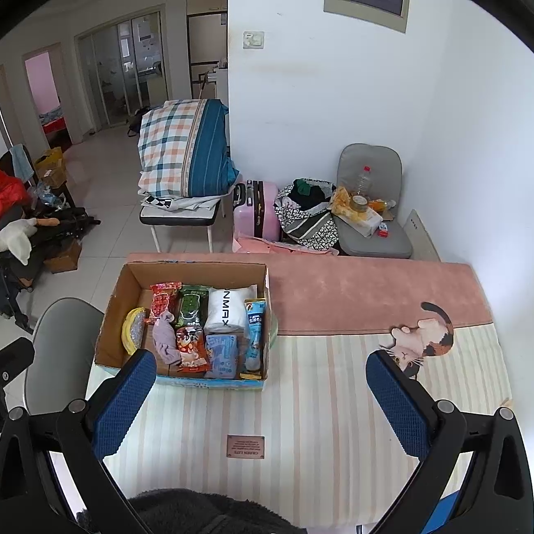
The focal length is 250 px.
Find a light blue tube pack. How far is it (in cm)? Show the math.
Position in the image: (256, 307)
Edge pixels: (255, 299), (255, 370)
Apparent size = 370 - 299 = 71 px
Physical size: about 14.9 cm
Distance from the camera = focal length * physical size / apparent size = 250 * 14.9 / 71 = 52.5 cm
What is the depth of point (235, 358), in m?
0.49
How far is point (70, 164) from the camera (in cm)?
261.2
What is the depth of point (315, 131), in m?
1.09
